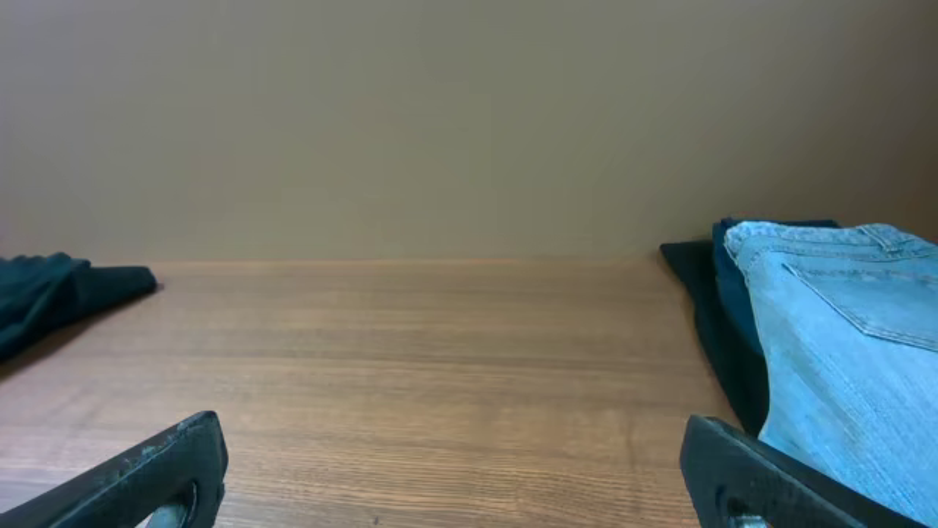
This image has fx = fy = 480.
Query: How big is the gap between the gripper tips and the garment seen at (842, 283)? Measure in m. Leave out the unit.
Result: 0.422
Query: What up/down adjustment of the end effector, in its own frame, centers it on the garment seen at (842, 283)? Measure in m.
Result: down: 0.104
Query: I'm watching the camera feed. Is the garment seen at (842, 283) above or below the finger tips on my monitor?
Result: above
